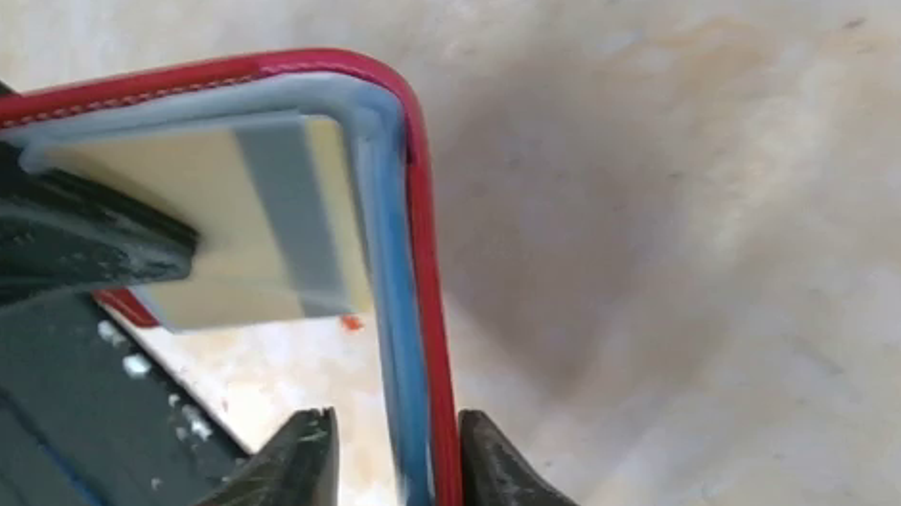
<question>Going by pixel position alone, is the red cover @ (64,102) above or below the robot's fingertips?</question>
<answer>above</answer>
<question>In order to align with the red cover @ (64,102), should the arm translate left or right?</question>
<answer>left</answer>
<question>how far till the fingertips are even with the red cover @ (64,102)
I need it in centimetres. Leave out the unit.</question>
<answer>3.7</answer>
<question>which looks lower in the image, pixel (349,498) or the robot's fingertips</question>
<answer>pixel (349,498)</answer>
